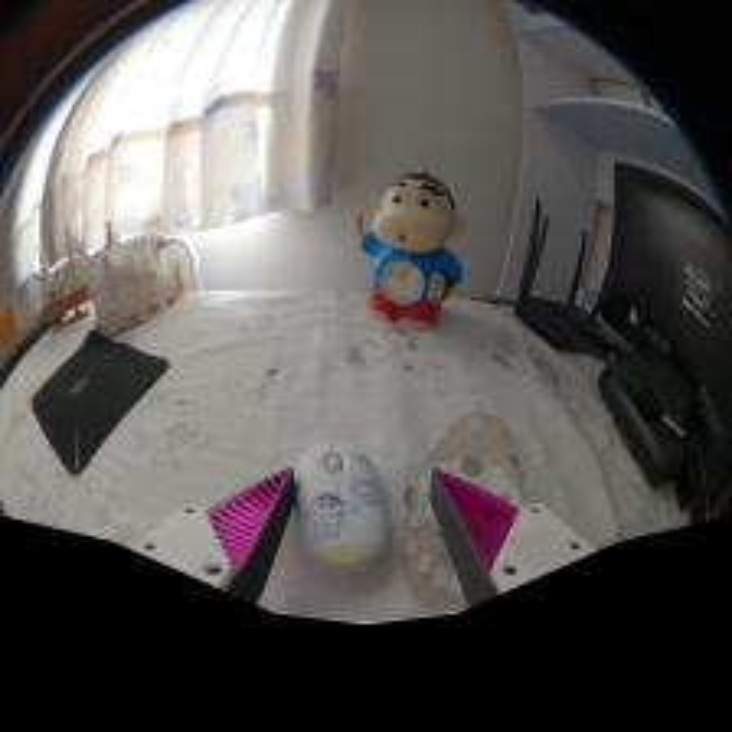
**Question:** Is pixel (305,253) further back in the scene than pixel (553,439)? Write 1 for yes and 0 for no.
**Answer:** 1

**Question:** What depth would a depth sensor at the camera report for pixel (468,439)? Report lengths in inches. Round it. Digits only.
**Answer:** 10

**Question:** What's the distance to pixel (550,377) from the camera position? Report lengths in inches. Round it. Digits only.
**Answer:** 14

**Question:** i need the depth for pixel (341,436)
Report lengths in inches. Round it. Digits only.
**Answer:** 10

